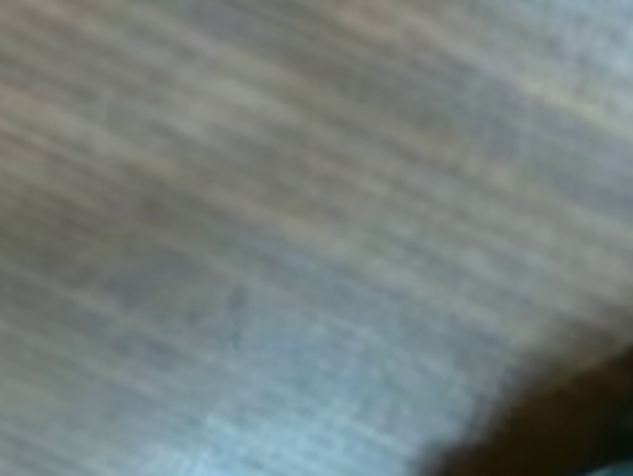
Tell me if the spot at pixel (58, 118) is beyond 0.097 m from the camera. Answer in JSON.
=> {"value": true}
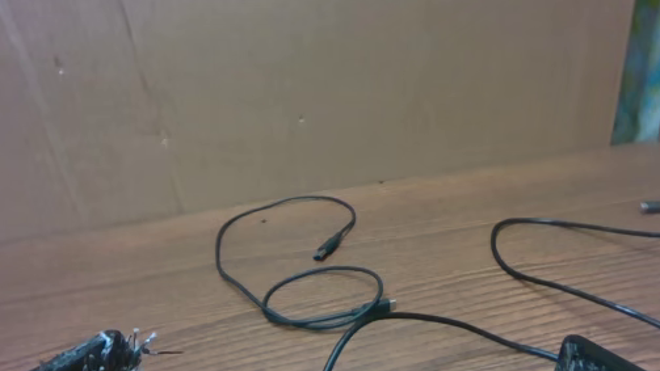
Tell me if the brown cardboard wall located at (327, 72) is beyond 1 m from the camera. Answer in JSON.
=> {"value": false}
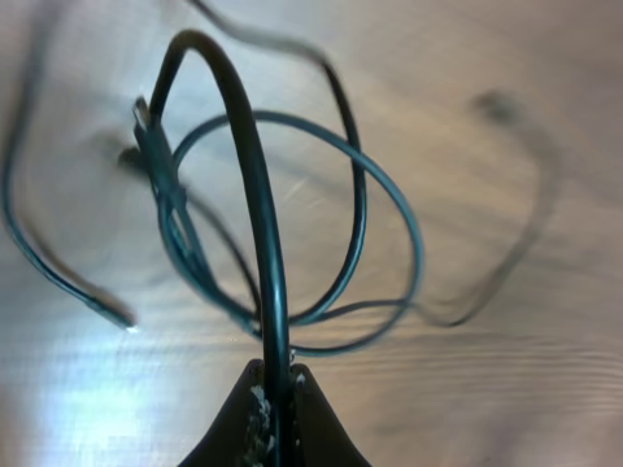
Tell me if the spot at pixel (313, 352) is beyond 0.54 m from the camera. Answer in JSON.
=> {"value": false}
